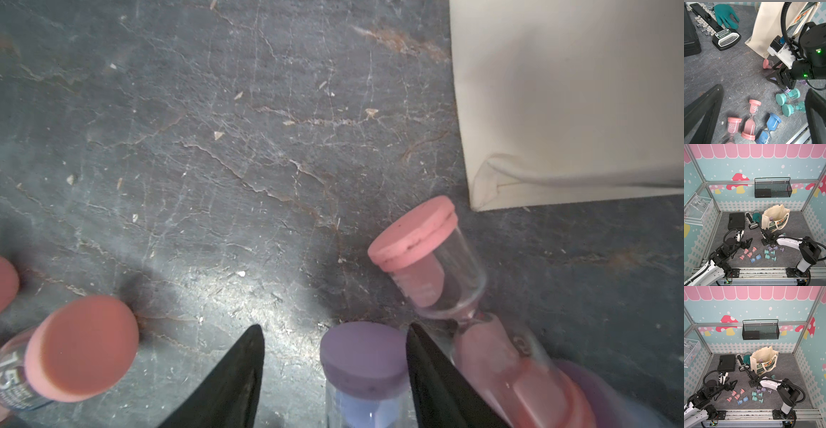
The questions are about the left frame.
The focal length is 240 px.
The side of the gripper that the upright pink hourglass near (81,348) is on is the left.
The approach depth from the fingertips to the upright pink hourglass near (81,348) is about 0.3 inches.
